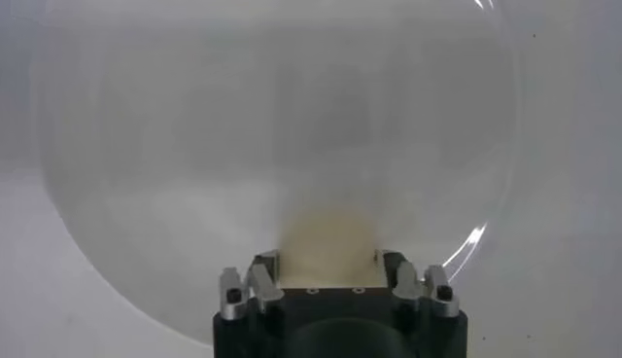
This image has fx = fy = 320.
**Question:** How far does the spot at pixel (237, 114) lie from the point of view of this shot? A rough figure will do. Answer in a sentence.
**Answer:** Looking through the camera, the spot at pixel (237, 114) is about 0.22 metres away.

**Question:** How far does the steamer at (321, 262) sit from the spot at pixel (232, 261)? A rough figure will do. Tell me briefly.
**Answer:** I don't see any steamer in this image.

**Question:** 0.5 metres: is the spot at pixel (218, 101) farther than that from the camera?
**Answer:** No

**Question:** Camera-to-plate at (146, 146) range? A rough figure will do. Answer in a sentence.
**Answer:** The distance between the lens and the plate at (146, 146) is 0.21 metres.

